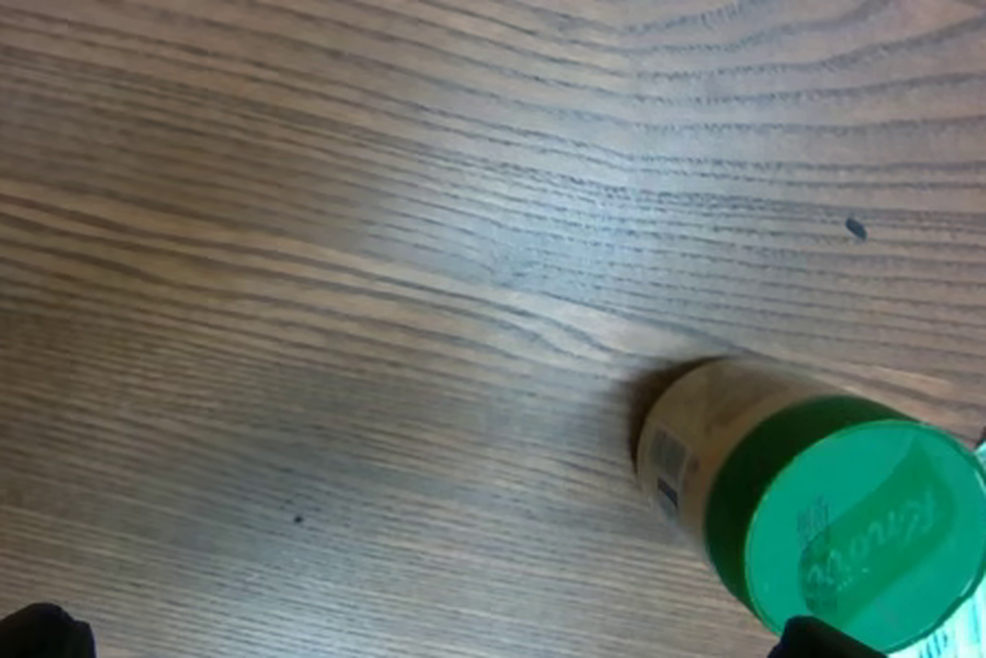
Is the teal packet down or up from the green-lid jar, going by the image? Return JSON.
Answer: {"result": "down"}
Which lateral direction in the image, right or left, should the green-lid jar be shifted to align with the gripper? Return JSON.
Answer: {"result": "left"}
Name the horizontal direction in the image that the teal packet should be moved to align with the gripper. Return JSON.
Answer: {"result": "left"}
